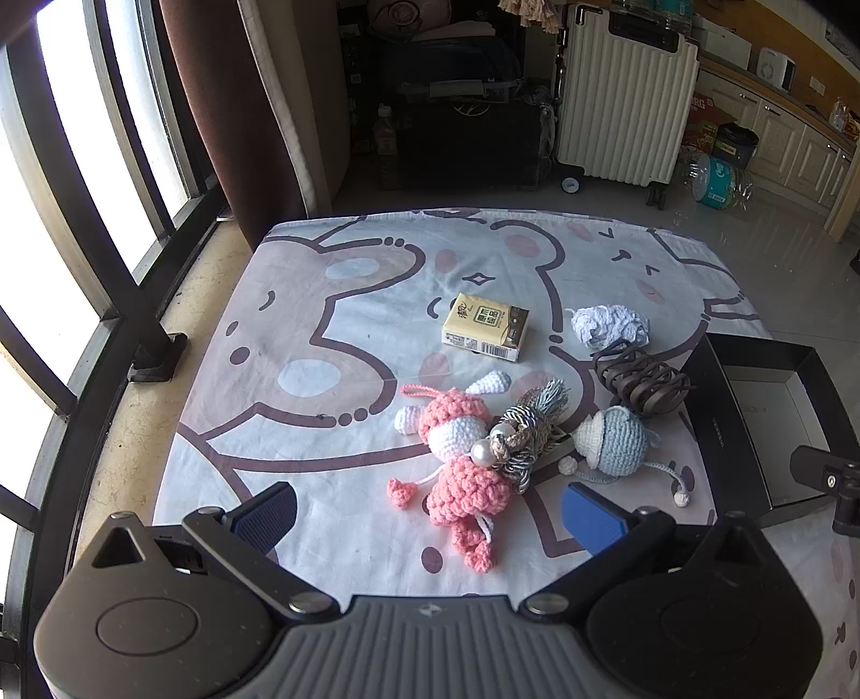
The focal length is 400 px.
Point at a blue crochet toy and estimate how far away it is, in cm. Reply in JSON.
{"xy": [616, 439], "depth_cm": 27.5}
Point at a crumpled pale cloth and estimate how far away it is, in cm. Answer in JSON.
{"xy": [610, 325], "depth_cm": 35.0}
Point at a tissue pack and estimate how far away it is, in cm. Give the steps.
Position in the image: (486, 325)
Edges: (447, 316), (524, 337)
Span in pixels = sqrt((524 - 447)**2 + (337 - 316)**2) = 80 px
Actual span ~ 7.5 cm
Distance from the camera = focal length * actual span / span in pixels = 400 * 7.5 / 80 = 37.5 cm
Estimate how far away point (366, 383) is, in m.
0.362
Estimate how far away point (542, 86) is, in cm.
83.3
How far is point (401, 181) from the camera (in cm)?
87.3
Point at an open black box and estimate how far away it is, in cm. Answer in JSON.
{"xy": [721, 424], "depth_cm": 27.8}
